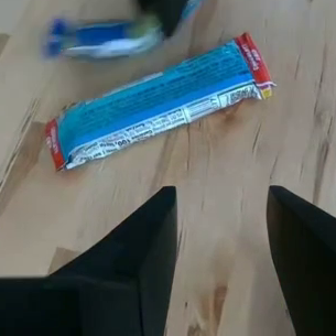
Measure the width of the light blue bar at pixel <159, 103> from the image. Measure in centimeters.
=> About 3.2 centimeters
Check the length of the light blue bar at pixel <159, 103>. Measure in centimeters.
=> About 12.6 centimeters
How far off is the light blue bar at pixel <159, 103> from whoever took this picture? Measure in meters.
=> About 0.186 meters
